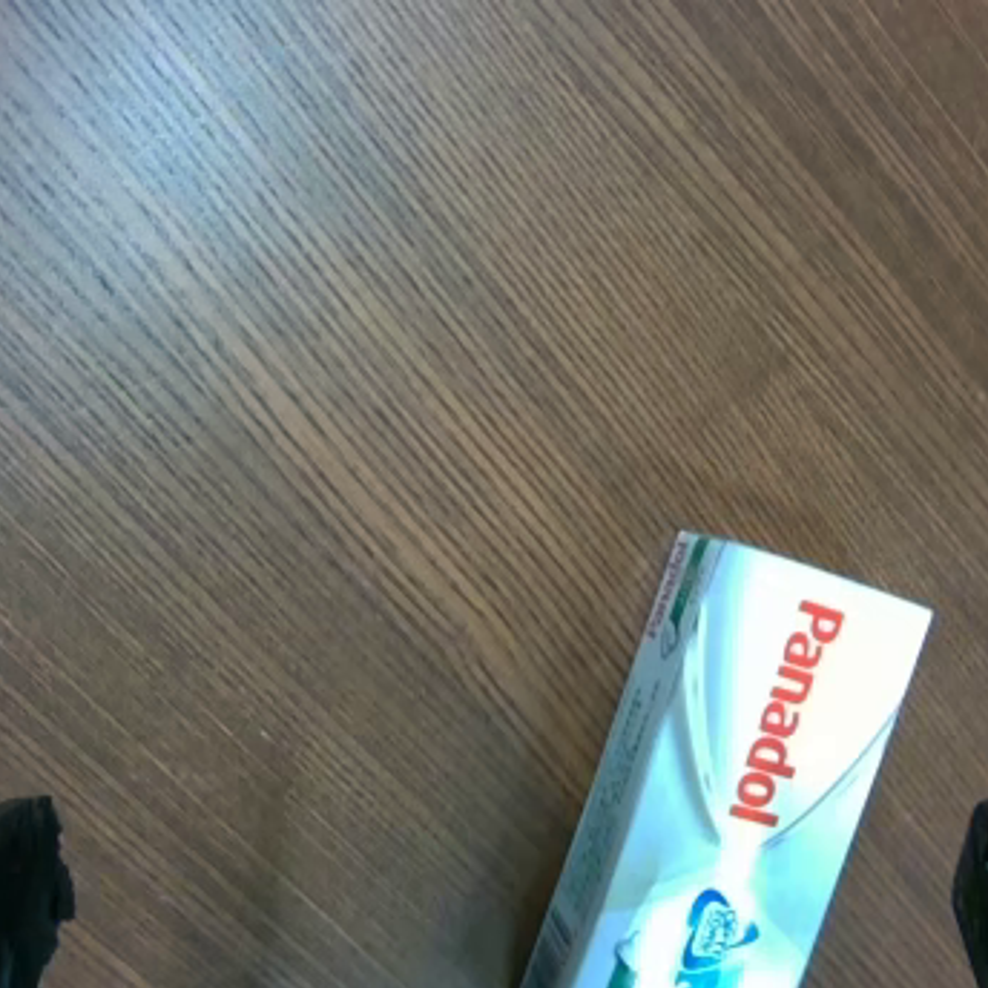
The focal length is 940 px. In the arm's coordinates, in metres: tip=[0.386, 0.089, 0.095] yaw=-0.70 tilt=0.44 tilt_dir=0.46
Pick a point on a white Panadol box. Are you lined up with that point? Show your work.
White Panadol box: at (779, 644)
Where the gripper would land: (421, 646)
Offset right in the image ≈ 0.071 m
Offset up in the image ≈ 0.002 m
Image right, in the arm's axes = (cos(yaw), sin(yaw)) = (cos(-0.70), sin(-0.70)) = (0.765, -0.644)
Image up, in the arm's axes = (-sin(yaw), cos(yaw)) = (0.644, 0.765)
Move = offset right × image right + offset up × image up = 0.071 × (0.765, -0.644) + 0.002 × (0.644, 0.765) = (0.056, -0.044) m
Target = tip + move = (0.386, 0.089) + (0.056, -0.044) = (0.442, 0.045) m
Length of the move = √(0.056² + (-0.044)²) = 0.071 m
Lined up (within 0.02 m)? 0.071 ≥ 0.02, so no
